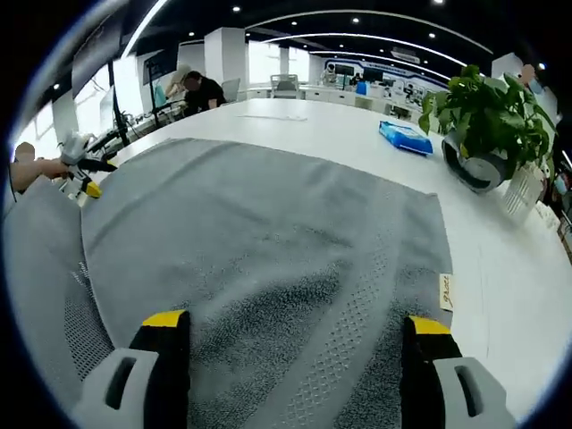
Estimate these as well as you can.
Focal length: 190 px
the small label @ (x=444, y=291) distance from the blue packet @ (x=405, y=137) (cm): 38
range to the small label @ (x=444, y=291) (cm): 12
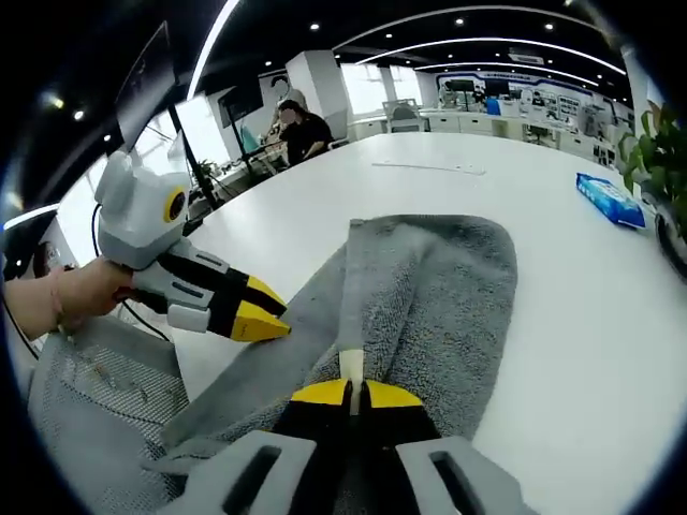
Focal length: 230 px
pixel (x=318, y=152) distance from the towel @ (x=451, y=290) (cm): 216
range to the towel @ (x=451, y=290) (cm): 15
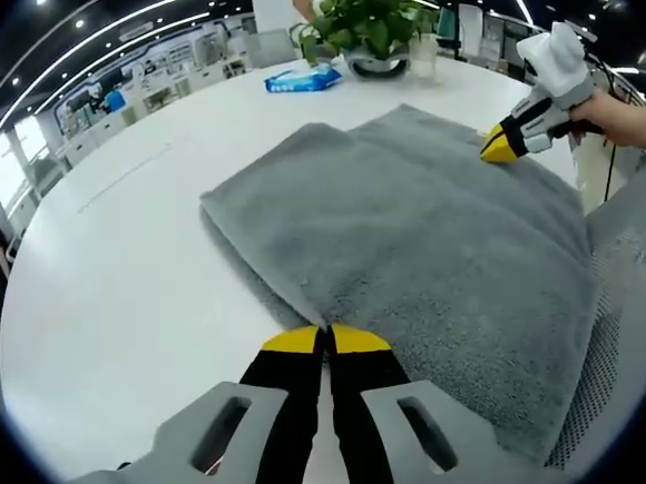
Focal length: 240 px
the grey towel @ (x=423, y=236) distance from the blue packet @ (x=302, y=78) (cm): 48
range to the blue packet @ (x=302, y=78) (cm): 44
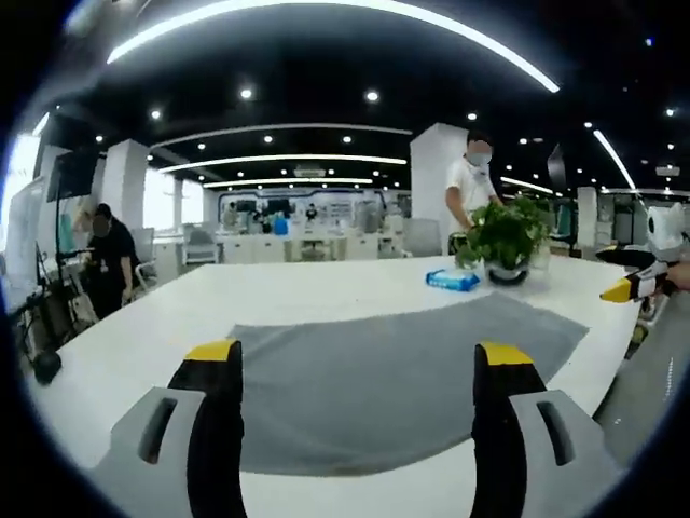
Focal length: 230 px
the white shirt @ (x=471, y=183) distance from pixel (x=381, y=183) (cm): 441
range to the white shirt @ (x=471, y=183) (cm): 160
